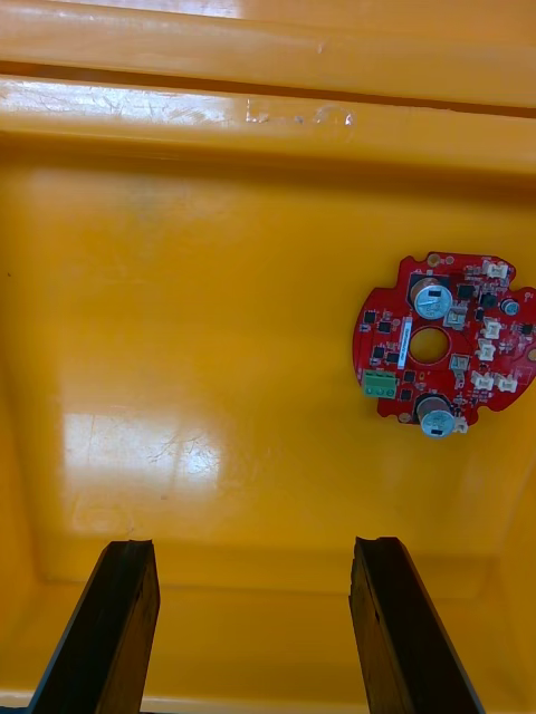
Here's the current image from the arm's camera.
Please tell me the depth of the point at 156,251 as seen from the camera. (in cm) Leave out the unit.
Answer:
20.7
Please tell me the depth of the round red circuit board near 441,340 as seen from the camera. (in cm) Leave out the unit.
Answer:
21.8
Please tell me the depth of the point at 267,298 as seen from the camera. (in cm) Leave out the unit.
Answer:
21.6
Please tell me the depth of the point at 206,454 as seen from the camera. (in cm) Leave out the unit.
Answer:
25.2
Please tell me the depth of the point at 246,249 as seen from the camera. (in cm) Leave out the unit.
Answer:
20.6
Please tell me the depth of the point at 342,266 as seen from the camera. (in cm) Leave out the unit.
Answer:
20.9
